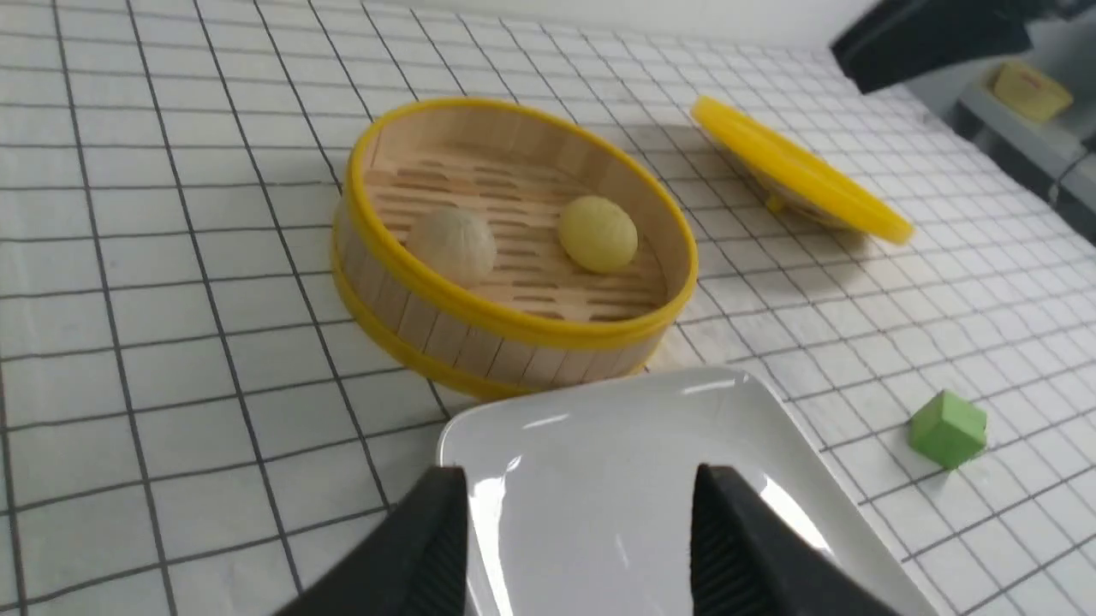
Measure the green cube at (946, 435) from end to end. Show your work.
Real size ≈ 4.6 cm
Edges: (932, 459), (966, 402)
Size in pixels = √((966 - 932)² + (459 - 402)²) = 66 px
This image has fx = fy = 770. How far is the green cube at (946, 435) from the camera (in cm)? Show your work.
Distance = focal length × real size / size in pixels = 770 × 4.6 / 66 = 53.7 cm
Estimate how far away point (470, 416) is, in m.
0.387
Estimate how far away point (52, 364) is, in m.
0.352
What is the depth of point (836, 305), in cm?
61.3
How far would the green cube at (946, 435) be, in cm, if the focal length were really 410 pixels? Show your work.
Distance = focal length × real size / size in pixels = 410 × 4.6 / 66 = 28.6 cm
